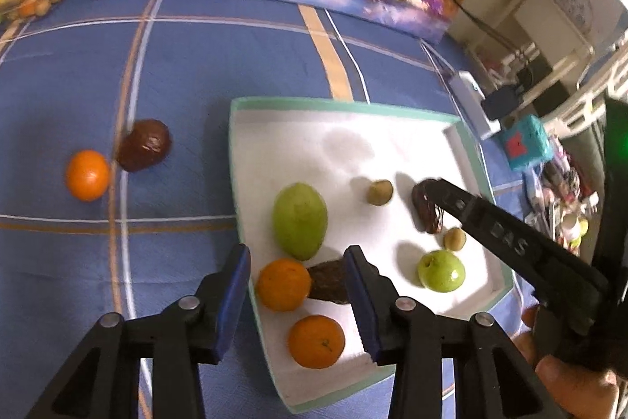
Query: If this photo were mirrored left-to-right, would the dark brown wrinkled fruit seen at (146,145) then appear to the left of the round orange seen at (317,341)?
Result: no
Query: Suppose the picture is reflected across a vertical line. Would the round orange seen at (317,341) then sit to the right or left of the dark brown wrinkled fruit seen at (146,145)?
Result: left
